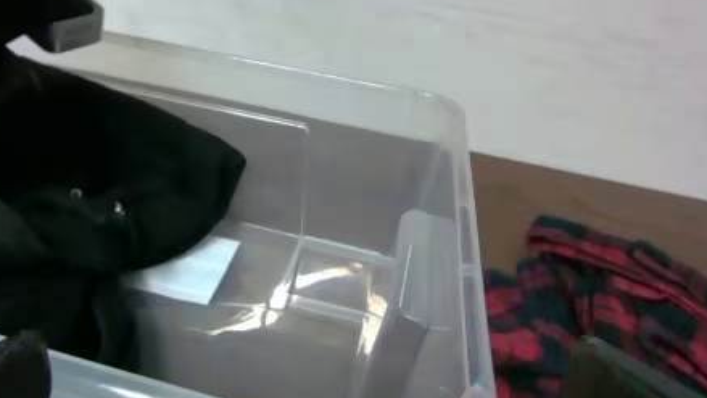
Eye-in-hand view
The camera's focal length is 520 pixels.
Fingertips to the white label @ (190, 271), what's the distance (cm)?
26.6
